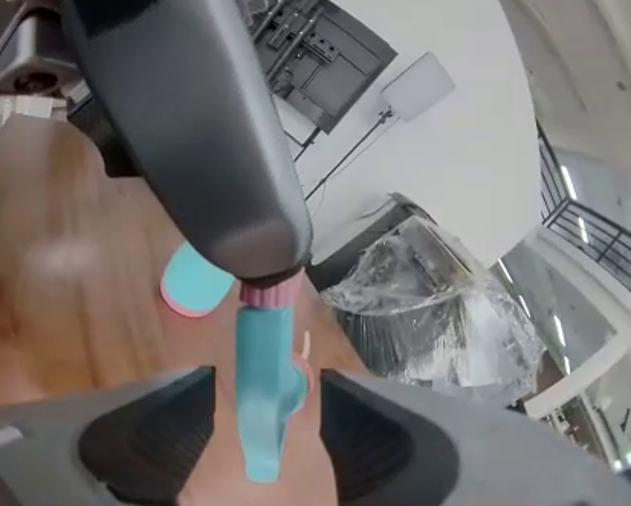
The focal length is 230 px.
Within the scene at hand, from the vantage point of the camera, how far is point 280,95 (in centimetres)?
120.5

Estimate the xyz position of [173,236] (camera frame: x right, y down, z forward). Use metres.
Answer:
(-0.215, -0.026, 0.308)

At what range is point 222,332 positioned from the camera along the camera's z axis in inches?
10.63

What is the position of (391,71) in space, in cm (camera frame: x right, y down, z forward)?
(51.8, -111.5, 122.4)

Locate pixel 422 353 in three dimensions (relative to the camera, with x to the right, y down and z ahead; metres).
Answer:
(0.263, 0.238, 0.524)

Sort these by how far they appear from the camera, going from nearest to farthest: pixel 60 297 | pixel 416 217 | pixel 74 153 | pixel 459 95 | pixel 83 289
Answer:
pixel 60 297, pixel 83 289, pixel 74 153, pixel 416 217, pixel 459 95

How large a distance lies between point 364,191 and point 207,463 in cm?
170.6

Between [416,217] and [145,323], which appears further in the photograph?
[416,217]

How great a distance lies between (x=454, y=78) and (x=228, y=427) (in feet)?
6.649

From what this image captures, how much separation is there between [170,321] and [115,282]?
8.0 centimetres

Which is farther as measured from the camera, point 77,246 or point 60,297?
point 77,246

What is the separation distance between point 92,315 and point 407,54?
6.004 ft

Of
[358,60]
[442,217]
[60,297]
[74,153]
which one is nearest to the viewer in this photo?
[60,297]

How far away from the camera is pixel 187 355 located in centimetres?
21.6

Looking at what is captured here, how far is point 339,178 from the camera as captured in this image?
1.605 metres

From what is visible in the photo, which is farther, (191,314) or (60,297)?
(191,314)

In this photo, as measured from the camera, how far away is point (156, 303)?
0.738 feet

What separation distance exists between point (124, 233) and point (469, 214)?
2.242 meters

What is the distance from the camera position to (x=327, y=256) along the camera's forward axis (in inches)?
64.27

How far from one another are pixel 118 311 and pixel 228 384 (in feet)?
0.487

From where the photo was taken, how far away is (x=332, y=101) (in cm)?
126.2

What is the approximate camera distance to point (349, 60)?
1.135 m

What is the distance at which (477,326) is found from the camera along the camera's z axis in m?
0.464
